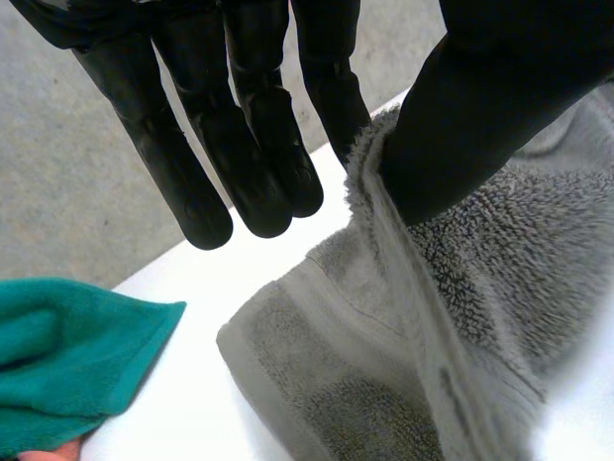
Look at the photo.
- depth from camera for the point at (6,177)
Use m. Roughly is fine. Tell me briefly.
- Along the camera's viewing axis, the point at (6,177) is 0.59 m out.
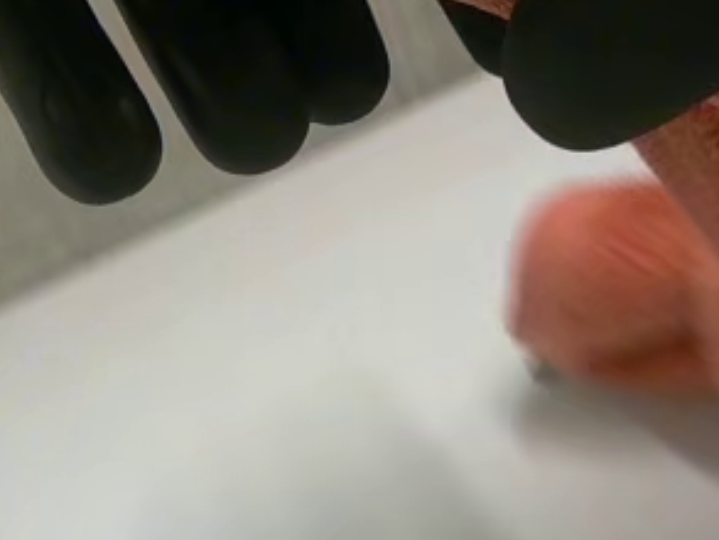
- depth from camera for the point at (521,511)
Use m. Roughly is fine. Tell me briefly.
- Along the camera's viewing axis, the point at (521,511) is 0.26 m out.
